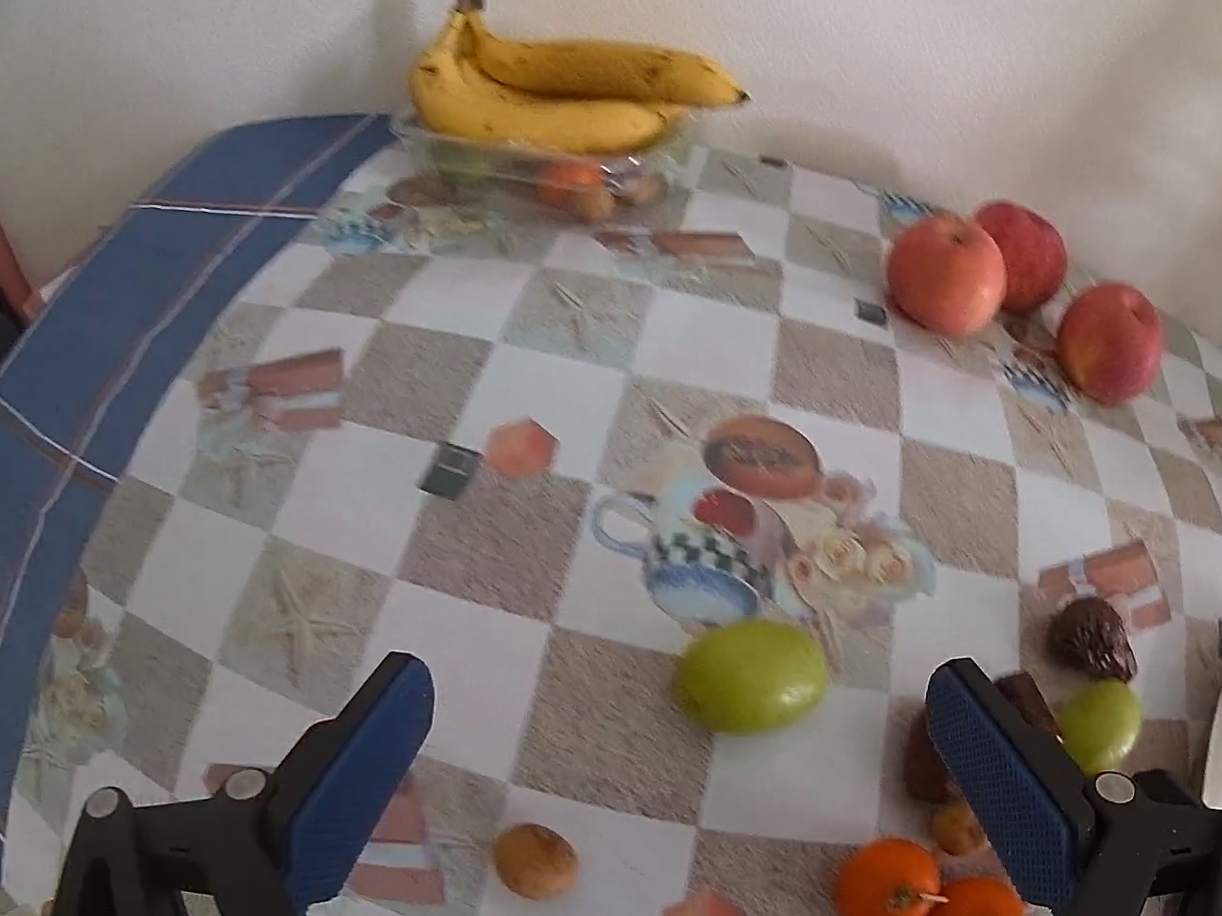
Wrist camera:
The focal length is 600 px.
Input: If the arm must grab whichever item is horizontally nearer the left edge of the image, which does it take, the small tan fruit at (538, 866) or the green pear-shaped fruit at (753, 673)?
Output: The small tan fruit
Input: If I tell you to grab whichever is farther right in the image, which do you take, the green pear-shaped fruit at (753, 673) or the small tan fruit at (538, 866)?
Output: The green pear-shaped fruit
